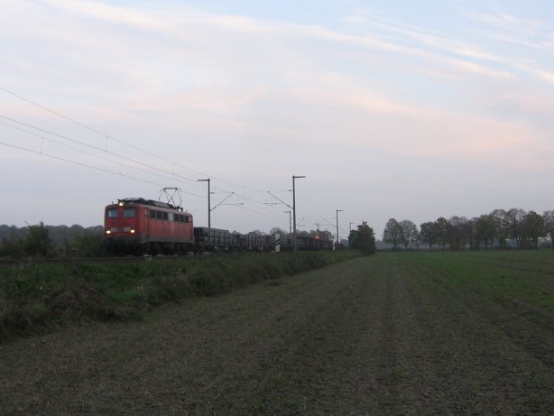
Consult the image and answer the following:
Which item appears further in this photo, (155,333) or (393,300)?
(393,300)

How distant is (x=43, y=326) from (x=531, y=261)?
204 ft

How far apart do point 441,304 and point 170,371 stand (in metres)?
13.9

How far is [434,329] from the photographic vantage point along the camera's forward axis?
49.6 feet

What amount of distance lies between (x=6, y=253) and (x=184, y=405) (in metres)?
20.8

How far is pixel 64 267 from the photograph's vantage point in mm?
17320

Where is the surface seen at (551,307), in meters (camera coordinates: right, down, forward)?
(9.16, 3.31, 19.66)

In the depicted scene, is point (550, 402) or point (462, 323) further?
point (462, 323)

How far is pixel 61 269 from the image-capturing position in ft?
55.3

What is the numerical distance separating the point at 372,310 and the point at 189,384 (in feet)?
38.2

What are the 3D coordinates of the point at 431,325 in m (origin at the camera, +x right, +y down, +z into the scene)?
(4.22, 3.20, 15.98)

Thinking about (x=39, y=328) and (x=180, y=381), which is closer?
(x=180, y=381)

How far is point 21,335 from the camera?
12581 millimetres

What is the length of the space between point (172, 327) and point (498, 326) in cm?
866

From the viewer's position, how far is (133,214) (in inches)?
1266

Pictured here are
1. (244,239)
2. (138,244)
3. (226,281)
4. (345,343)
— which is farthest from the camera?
(244,239)

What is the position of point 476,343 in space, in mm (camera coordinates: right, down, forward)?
(4435, 3008, 13061)

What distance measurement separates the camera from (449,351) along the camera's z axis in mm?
12060

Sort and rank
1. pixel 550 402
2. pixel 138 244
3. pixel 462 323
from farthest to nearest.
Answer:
pixel 138 244 → pixel 462 323 → pixel 550 402

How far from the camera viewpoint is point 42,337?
12.7 m

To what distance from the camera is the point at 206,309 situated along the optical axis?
62.9 feet

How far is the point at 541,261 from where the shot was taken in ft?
215

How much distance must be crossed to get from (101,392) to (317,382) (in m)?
3.34
